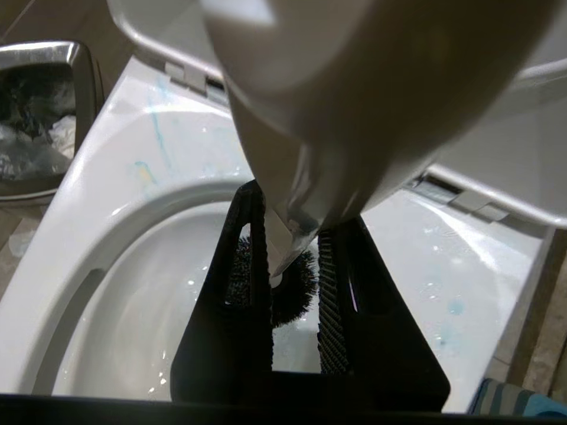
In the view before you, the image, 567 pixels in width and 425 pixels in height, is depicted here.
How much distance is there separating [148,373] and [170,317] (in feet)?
0.22

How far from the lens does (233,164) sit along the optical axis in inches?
13.24

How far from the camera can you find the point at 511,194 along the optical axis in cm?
29.5

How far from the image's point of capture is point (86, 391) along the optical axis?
35.6cm

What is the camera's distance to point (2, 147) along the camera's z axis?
18.58 inches

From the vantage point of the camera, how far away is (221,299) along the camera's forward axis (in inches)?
3.27

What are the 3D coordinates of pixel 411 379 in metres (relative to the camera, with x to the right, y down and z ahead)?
(0.023, 0.030, 0.070)

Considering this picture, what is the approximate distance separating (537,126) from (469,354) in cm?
18.3

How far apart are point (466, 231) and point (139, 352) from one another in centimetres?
35.7

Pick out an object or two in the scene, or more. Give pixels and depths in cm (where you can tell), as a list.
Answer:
- toilet brush (295,288)
- white toilet bowl (68,236): 31.3 cm
- square steel bin (27,117): 52.6 cm

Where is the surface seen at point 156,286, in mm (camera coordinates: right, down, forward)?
(-145, 84, 425)

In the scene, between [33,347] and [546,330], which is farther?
[546,330]

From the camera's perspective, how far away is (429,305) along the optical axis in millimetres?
322

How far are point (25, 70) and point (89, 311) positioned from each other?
359 mm

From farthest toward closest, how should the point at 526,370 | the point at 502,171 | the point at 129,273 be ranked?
the point at 526,370
the point at 129,273
the point at 502,171

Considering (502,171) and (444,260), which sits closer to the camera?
(502,171)

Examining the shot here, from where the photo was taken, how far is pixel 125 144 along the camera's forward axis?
334mm

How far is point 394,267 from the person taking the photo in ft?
1.07
